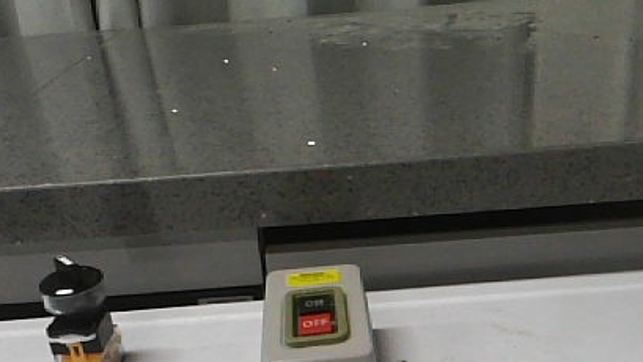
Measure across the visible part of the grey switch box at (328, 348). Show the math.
Physical size ≈ 5.7 cm
Endpoints: (261, 358), (375, 342)
Size in the image = √((375 − 261)² + (358 − 342)²) = 115 px
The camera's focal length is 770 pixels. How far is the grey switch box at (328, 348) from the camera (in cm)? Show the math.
Depth = focal length × physical size / size in the image = 770 × 5.7 / 115 = 38.2 cm
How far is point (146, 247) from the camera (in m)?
0.52
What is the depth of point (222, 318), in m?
0.51
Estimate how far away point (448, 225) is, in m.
0.53
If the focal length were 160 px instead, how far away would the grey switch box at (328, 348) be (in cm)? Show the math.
Depth = focal length × physical size / size in the image = 160 × 5.7 / 115 = 7.9 cm
